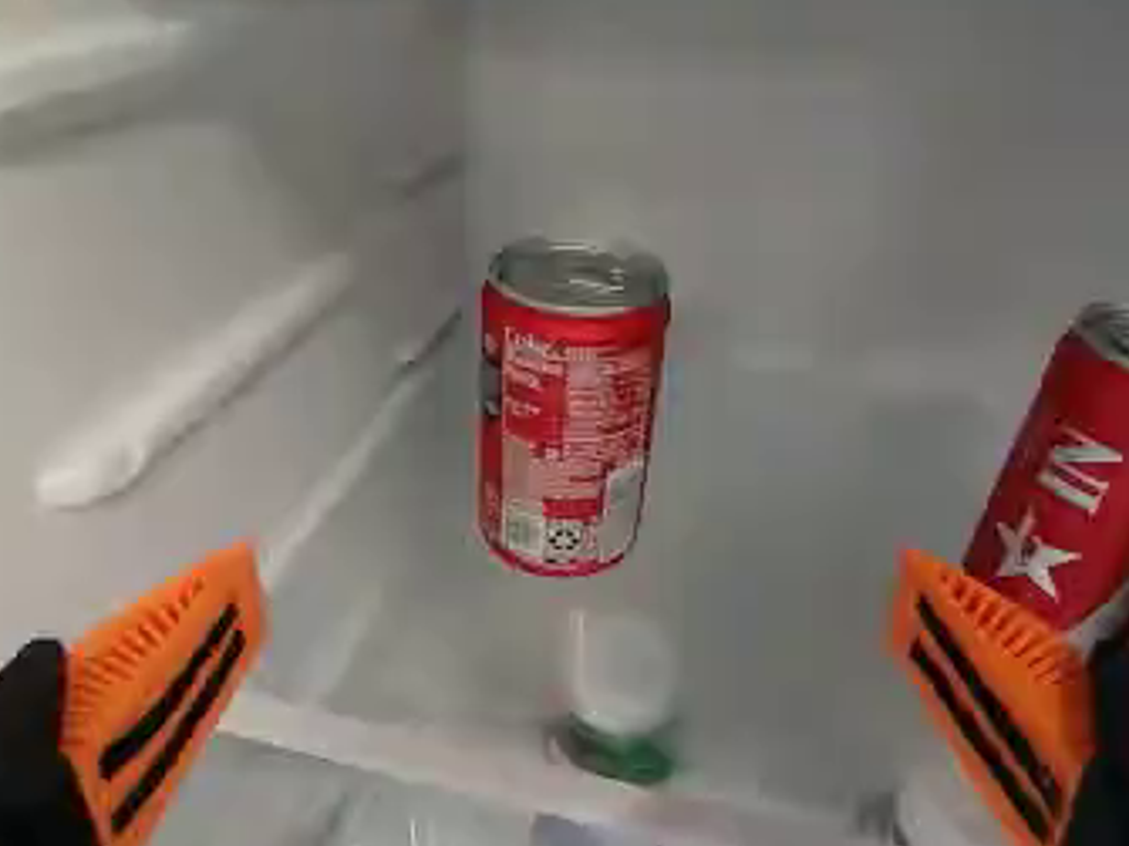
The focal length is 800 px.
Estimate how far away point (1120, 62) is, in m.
0.332
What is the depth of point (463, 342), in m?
0.432
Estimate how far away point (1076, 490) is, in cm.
23.4
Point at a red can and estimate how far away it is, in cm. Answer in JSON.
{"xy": [574, 412], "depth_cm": 23.8}
